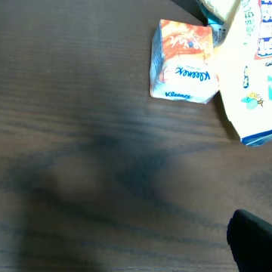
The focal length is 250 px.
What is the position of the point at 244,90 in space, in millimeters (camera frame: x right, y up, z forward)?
(91, 38, 220)

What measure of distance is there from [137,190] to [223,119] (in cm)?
10.3

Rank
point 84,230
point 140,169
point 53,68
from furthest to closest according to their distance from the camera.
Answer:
point 53,68 > point 140,169 > point 84,230

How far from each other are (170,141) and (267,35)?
13.6cm

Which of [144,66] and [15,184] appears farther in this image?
[144,66]

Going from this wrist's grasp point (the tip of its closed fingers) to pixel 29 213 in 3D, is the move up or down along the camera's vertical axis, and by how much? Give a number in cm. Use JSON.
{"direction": "down", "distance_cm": 2.3}

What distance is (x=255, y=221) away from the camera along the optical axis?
0.084 meters

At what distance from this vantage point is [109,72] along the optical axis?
0.230m

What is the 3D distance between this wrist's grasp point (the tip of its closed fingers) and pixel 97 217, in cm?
9.0

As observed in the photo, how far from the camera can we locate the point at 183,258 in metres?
0.179

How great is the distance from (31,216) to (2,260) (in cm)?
3.3

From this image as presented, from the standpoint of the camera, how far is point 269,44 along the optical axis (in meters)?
0.241

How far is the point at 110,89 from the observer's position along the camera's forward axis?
0.223 m

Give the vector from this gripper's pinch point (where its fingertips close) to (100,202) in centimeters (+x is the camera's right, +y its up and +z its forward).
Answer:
(-1.5, -1.7, 8.9)

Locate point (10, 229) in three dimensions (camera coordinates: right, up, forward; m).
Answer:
(-0.090, -0.067, 0.164)

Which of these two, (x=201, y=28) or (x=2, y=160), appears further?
(x=201, y=28)

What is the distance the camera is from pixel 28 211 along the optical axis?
171 millimetres

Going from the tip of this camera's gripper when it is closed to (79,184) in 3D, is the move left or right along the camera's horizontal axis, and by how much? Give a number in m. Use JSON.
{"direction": "left", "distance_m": 0.031}

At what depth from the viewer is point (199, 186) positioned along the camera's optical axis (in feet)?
0.663

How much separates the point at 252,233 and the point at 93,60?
198 millimetres

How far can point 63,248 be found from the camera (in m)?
0.167

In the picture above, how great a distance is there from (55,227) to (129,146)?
3.33 inches

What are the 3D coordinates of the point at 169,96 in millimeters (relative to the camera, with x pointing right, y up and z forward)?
(29, 35, 225)

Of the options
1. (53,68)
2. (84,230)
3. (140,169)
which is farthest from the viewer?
(53,68)

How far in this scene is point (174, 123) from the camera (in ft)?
0.722

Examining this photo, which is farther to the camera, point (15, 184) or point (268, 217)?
point (268, 217)
